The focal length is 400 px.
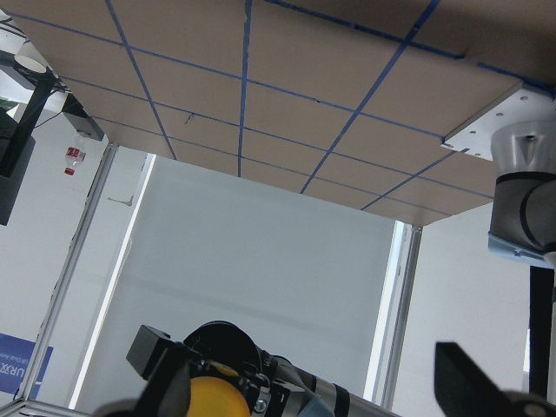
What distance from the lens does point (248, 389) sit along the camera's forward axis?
358 millimetres

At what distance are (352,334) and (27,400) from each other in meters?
1.770

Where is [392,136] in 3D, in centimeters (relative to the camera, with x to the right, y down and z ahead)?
(25.0, -16.0, 89.9)

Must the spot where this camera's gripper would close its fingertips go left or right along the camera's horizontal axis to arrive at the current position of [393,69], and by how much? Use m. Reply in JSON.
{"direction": "right", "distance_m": 0.176}

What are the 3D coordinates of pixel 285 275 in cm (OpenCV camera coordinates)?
(3.5, 42.3, 254.1)

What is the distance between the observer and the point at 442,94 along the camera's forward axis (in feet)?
2.294

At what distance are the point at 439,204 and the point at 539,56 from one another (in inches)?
29.57

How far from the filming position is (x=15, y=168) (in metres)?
1.215

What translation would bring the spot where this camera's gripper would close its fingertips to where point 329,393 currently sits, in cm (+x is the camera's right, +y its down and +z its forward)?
(6.0, 20.7, 42.0)

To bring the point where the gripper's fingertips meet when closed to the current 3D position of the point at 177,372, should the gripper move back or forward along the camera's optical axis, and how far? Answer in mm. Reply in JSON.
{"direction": "back", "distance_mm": 31}

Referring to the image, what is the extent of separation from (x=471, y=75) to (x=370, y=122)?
251mm

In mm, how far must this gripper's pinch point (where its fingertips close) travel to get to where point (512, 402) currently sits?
73

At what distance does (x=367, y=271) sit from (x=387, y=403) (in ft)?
3.837

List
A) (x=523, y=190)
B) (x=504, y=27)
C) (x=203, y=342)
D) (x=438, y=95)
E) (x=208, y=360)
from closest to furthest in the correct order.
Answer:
(x=208, y=360)
(x=203, y=342)
(x=504, y=27)
(x=523, y=190)
(x=438, y=95)

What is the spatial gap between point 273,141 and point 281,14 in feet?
1.627

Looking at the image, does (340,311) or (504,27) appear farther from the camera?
(340,311)

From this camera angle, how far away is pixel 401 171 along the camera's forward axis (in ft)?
3.552

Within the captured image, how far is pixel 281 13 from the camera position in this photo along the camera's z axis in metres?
0.604

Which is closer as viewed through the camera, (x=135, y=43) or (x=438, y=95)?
(x=438, y=95)

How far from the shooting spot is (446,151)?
90.9cm

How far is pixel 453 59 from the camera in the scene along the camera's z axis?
610 millimetres

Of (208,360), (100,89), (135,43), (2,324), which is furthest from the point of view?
(2,324)

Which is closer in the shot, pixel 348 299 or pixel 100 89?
pixel 100 89

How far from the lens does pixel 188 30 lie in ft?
2.300

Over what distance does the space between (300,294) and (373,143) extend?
1.719 meters

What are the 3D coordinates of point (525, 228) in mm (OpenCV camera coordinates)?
(387, 31, 636)

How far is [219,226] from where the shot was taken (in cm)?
255.9
